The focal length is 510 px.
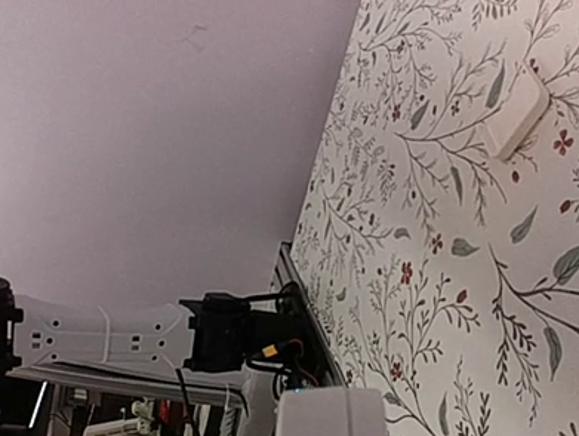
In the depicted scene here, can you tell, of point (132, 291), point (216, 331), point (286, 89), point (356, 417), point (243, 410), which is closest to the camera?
point (356, 417)

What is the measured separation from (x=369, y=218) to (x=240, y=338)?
0.207 m

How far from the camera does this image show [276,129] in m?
0.743

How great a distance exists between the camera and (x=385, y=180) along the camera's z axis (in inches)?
18.33

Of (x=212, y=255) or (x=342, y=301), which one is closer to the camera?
(x=342, y=301)

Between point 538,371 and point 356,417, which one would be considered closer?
point 356,417

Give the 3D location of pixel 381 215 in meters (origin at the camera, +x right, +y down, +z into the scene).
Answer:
(0.084, -0.002, 0.459)

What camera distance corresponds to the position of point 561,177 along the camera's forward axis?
0.239 meters

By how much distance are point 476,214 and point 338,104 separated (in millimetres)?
381

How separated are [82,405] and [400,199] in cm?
93.8

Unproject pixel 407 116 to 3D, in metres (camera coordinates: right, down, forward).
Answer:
(0.105, -0.092, 0.441)

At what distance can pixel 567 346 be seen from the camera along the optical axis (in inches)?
8.30

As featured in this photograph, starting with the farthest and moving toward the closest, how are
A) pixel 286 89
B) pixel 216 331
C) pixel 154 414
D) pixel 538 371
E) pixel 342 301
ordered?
1. pixel 154 414
2. pixel 286 89
3. pixel 216 331
4. pixel 342 301
5. pixel 538 371

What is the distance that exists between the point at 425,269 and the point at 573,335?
15.8 cm

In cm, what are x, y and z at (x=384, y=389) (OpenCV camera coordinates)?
(7.5, 13.6, 38.4)

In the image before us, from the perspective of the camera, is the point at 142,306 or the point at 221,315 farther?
the point at 142,306

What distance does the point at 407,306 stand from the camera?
14.75 inches

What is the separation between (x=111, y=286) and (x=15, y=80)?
355 millimetres

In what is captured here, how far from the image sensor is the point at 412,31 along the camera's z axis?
46.5cm

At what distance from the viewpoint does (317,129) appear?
29.59 inches

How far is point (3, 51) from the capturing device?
632 mm

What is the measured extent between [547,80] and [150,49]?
56.1 cm

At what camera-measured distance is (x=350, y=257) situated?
516 millimetres
